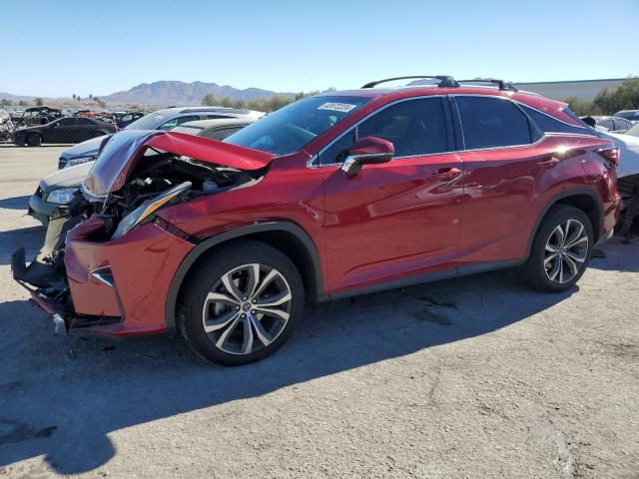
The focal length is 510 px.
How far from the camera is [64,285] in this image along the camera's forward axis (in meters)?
3.70

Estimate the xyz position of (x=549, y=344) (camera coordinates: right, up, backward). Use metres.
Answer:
(1.76, -0.81, -3.91)

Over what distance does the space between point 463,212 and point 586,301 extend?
1682mm

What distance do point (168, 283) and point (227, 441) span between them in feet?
3.31

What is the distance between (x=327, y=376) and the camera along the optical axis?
3.43m

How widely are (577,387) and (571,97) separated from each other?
61668 millimetres

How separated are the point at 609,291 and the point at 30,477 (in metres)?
5.04

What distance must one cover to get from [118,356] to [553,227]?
12.7ft

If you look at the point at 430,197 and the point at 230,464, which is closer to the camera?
the point at 230,464

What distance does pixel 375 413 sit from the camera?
3.02 meters

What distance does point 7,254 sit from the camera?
5949 millimetres

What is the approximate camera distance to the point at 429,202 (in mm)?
3945

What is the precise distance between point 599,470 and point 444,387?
3.16 feet

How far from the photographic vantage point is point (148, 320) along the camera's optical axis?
318cm

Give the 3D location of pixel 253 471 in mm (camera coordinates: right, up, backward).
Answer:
(-331, -1157, -2549)

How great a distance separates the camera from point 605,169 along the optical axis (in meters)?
4.94

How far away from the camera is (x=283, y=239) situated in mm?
3588

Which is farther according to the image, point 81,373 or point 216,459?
point 81,373

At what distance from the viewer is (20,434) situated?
2.79 m

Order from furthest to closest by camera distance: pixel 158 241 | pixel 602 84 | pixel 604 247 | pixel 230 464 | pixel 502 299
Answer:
pixel 602 84 > pixel 604 247 > pixel 502 299 > pixel 158 241 > pixel 230 464

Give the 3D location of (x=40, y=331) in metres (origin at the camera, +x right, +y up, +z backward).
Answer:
(-2.17, -0.72, -3.98)

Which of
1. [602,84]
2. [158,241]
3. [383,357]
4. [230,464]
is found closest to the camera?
[230,464]

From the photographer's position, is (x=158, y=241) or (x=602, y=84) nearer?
(x=158, y=241)
